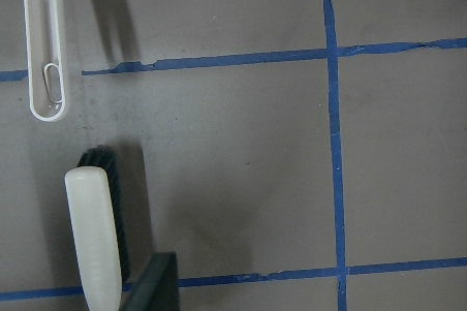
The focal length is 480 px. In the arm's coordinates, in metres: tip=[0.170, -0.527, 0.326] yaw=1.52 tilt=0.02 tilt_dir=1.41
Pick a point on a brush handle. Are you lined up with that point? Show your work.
Brush handle: pixel (88, 190)
Going straight down, the gripper lands at: (290, 108)
Offset right in the picture ~ -0.189 m
Offset up in the picture ~ -0.064 m
Picture right, in the arm's axes = (cos(yaw), sin(yaw)) = (cos(1.52), sin(1.52)) = (0.051, 0.999)
Picture up, in the arm's axes = (-sin(yaw), cos(yaw)) = (-0.999, 0.051)
Move = offset right * picture right + offset up * picture up = -0.189 * (0.051, 0.999) + (-0.064) * (-0.999, 0.051) = (0.054, -0.192) m
Goal = tip + move = (0.170, -0.527) + (0.054, -0.192) = (0.224, -0.719) m
Length of the move = sqrt(0.054**2 + (-0.192)**2) = 0.199 m
Lined up (within 0.02 m)? 0.199 >= 0.02, so no
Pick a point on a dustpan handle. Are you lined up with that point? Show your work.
Dustpan handle: pixel (44, 18)
Going straight down, the gripper lands at: (290, 108)
Offset right in the picture ~ -0.208 m
Offset up in the picture ~ 0.094 m
Picture right, in the arm's axes = (cos(yaw), sin(yaw)) = (cos(1.52), sin(1.52)) = (0.051, 0.999)
Picture up, in the arm's axes = (-sin(yaw), cos(yaw)) = (-0.999, 0.051)
Move = offset right * picture right + offset up * picture up = -0.208 * (0.051, 0.999) + 0.094 * (-0.999, 0.051) = (-0.105, -0.203) m
Goal = tip + move = (0.170, -0.527) + (-0.105, -0.203) = (0.065, -0.730) m
Length of the move = sqrt((-0.105)**2 + (-0.203)**2) = 0.229 m
Lined up (within 0.02 m)? 0.229 >= 0.02, so no
